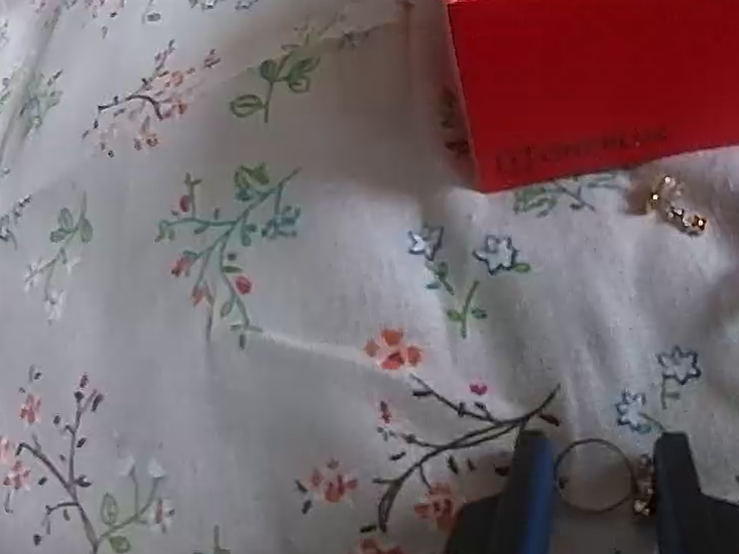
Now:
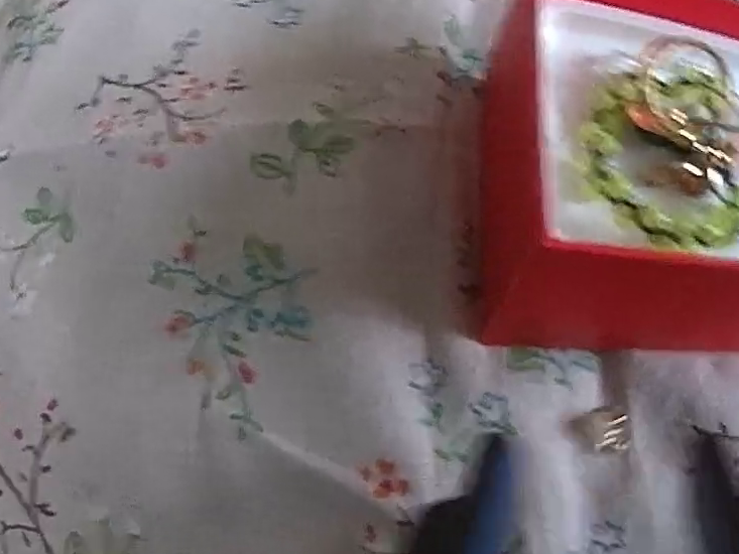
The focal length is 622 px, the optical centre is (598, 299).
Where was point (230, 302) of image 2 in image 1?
[226, 228]
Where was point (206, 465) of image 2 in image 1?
[216, 385]
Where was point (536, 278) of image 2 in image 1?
[471, 59]
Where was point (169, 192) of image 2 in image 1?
[165, 163]
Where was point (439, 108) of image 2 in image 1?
[399, 10]
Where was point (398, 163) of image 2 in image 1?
[364, 62]
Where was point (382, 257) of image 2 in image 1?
[361, 141]
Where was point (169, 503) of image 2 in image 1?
[187, 433]
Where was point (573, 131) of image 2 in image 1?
out of view
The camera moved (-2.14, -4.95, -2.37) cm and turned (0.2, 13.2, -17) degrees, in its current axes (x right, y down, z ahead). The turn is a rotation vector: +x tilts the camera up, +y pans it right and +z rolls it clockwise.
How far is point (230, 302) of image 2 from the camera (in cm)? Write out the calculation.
In image 1: (226, 228)
Lens distortion: too large to triangulate
Estimated depth: about 13.7 cm
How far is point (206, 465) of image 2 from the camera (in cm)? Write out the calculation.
In image 1: (216, 385)
Lens distortion: too large to triangulate
Estimated depth: about 12.2 cm
